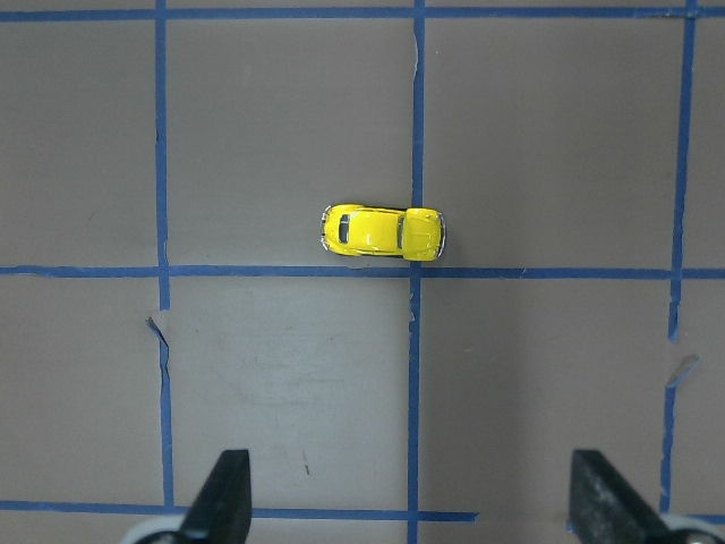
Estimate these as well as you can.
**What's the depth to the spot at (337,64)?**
18.3 inches

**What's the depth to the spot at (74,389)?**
20.2 inches

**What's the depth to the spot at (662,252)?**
18.9 inches

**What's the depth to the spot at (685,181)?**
18.5 inches

